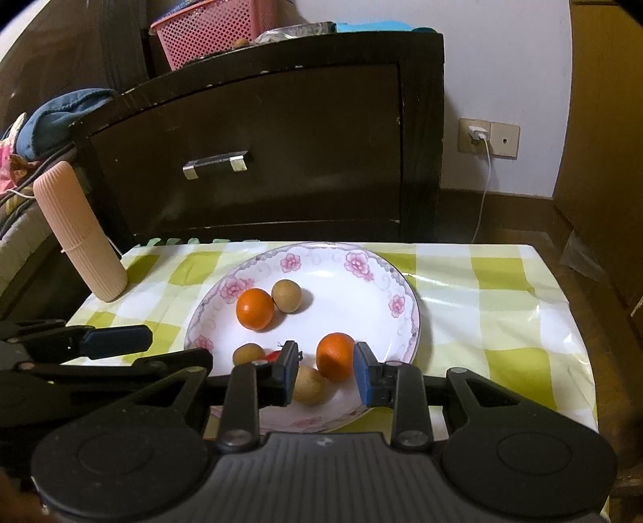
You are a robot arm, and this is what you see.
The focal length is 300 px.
If I'm looking through this camera, how far away is pixel <139, 106>? Measure in cm. -> 29
Check whether the distance from the camera to pixel <183, 61> is below 82 cm. -> yes
Is pixel <489, 388> set back farther from the camera than pixel <487, 91>? -> no
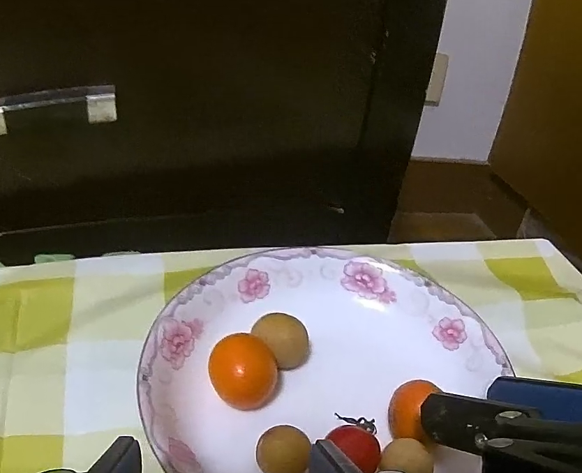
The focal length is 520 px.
If I'm looking through this camera, how far away is pixel <51, 407>? Measure in cm. -> 23
Check whether the distance from the camera to pixel <316, 1> is below 20 cm. -> no
Is pixel <554, 50> set back farther from the camera than pixel <438, 375>? -> yes
